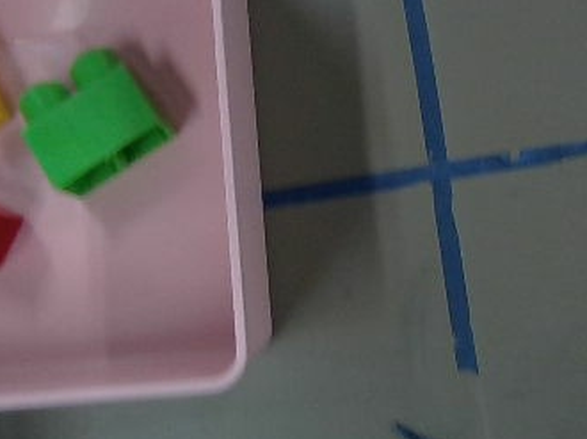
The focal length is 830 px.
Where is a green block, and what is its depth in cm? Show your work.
Location: (89, 134)
Opposite edges: (35, 156), (139, 88)
Apparent size = sqrt((139 - 35)**2 + (156 - 88)**2) = 124 px
Real size ~ 6.3 cm
Depth = focal length * real size / apparent size = 830 * 6.3 / 124 = 42.2 cm
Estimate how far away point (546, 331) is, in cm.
41.3
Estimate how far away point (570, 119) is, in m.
0.421
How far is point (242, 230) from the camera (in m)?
0.347
